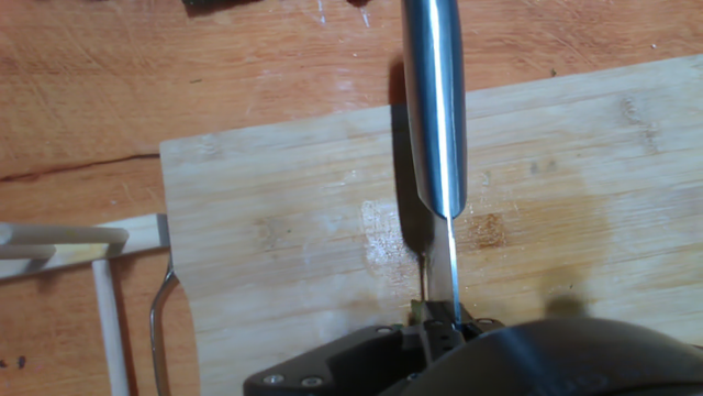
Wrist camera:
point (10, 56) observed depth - 315 mm
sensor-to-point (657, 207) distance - 271 mm
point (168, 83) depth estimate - 312 mm
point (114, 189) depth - 306 mm
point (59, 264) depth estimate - 282 mm
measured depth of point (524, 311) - 269 mm
